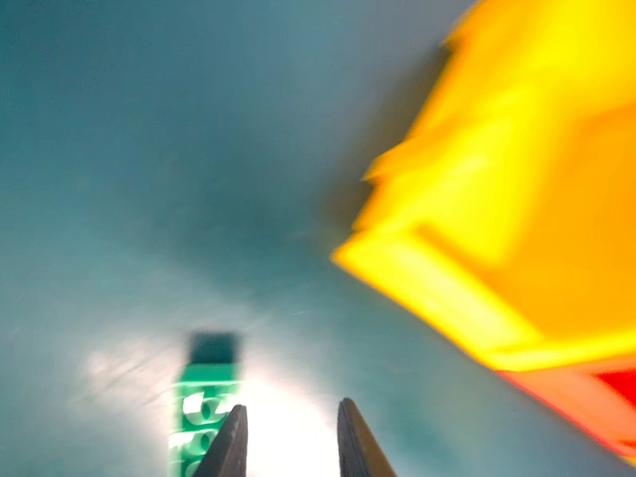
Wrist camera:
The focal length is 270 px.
1. Camera-to-green lego at pixel (201,408) range, in m? Digits only.
0.125
2. Tell me the distance from the camera to the spot at pixel (573,227). Give it in m. Digits only.
0.172
3. Please tell me the depth of the spot at pixel (178,260) as seen from the camera. Give it in m. Digits only.
0.141
